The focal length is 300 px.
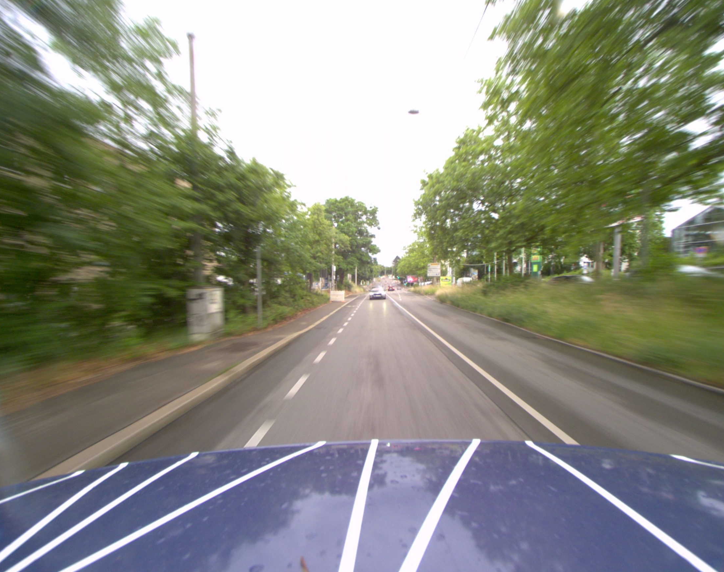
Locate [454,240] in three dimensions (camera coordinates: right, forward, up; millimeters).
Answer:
(6898, 21874, 3357)

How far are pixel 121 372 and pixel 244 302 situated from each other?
20.6 ft

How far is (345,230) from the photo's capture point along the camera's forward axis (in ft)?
132

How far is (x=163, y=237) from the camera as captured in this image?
5821mm

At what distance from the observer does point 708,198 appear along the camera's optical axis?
1260cm

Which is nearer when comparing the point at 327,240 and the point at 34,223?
the point at 34,223

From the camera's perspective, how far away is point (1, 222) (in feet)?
17.6

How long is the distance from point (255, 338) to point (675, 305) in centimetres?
1177

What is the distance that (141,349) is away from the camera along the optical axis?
7.40 m

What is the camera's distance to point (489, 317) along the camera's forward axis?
1362cm

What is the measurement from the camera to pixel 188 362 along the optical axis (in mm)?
6594

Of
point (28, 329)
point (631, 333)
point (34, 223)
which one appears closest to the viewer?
point (34, 223)

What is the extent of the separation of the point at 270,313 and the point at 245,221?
5896 millimetres

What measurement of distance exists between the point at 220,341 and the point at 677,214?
21.9 meters

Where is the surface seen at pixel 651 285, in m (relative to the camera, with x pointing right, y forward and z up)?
(11.05, 10.91, 0.02)

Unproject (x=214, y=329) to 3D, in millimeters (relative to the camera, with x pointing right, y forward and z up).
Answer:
(-4054, 8479, -1195)

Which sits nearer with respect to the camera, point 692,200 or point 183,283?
point 183,283

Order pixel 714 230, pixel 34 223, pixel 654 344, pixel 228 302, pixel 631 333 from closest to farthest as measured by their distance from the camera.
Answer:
pixel 34 223
pixel 654 344
pixel 631 333
pixel 228 302
pixel 714 230

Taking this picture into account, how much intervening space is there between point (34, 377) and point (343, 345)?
5940mm

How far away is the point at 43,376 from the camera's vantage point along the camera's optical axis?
5.10m

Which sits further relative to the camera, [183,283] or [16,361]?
[183,283]

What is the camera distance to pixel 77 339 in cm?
682

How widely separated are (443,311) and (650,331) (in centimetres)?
1236
